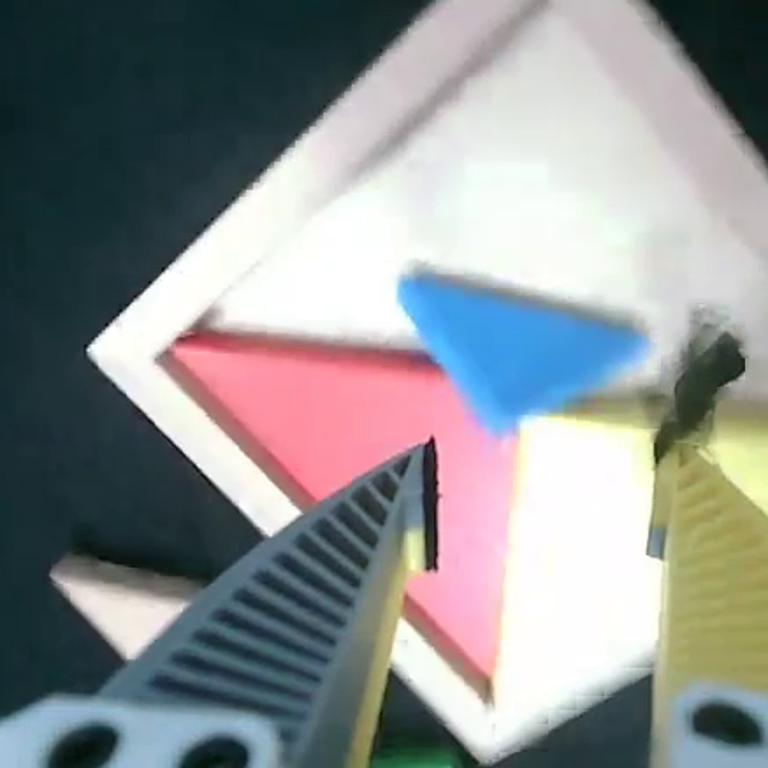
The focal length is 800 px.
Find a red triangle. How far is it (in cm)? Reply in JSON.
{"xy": [322, 412], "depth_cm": 15.5}
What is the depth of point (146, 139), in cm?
14.4
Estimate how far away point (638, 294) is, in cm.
14.4
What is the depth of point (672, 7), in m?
0.130
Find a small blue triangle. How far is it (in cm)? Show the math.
Location: (521, 357)
Edges: (492, 431), (526, 299)
Size in pixels = √((526 − 492)² + (431 − 299)²) = 136 px
Physical size ≈ 2.5 cm
Depth = focal length × physical size ÷ size in pixels = 800 × 2.5 ÷ 136 = 14.7 cm
